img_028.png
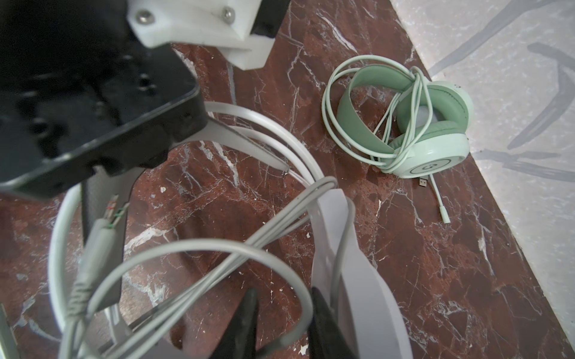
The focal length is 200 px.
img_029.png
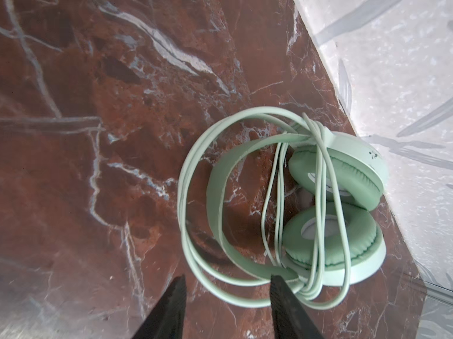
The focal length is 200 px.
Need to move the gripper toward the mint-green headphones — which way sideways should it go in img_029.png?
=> right
